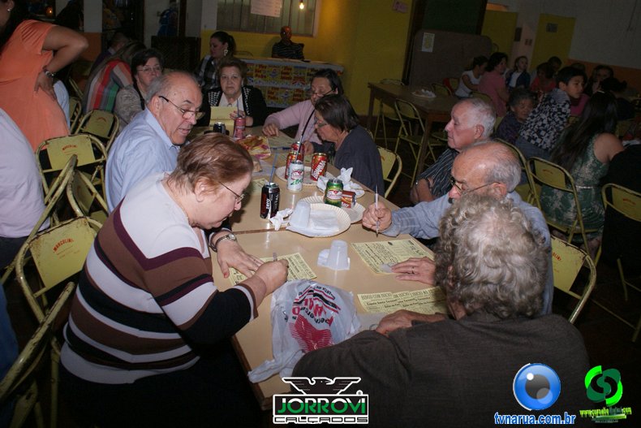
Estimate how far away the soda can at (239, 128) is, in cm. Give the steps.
Opposite edges: (240, 115), (239, 139)
Actual size: about 13.7 cm
Size in pixels = sqrt((240 - 239)^2 + (139 - 115)^2) = 24 px
Focal length: about 480 px
Depth = focal length * actual size / size in pixels = 480 * 13.7 / 24 = 274.0 cm
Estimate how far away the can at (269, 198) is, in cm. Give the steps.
Opposite edges: (271, 182), (269, 219)
Actual size: about 13.3 cm
Size in pixels = sqrt((271 - 269)^2 + (219 - 182)^2) = 37 px
Depth = focal length * actual size / size in pixels = 480 * 13.3 / 37 = 172.5 cm
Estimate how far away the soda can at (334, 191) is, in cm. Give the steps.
Opposite edges: (334, 178), (332, 205)
Actual size: about 10.8 cm
Size in pixels = sqrt((334 - 332)^2 + (205 - 178)^2) = 27 px
Depth = focal length * actual size / size in pixels = 480 * 10.8 / 27 = 192.0 cm
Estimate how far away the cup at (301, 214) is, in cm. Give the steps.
Opposite edges: (301, 200), (301, 227)
Actual size: about 9.7 cm
Size in pixels = 227 - 200 = 27 px
Depth = focal length * actual size / size in pixels = 480 * 9.7 / 27 = 172.4 cm
